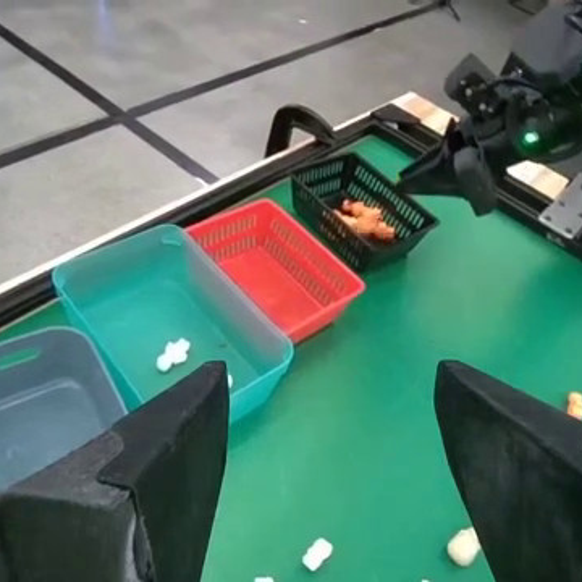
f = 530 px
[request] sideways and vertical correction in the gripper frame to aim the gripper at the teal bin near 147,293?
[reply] 14.5 cm left and 11.7 cm down
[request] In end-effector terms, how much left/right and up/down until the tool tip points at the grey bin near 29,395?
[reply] 21.6 cm left and 16.3 cm down
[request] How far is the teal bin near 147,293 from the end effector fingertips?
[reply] 42.9 cm
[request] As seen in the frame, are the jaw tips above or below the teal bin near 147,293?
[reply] below
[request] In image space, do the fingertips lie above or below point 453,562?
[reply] above
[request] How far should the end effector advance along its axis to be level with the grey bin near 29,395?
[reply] 27.0 cm
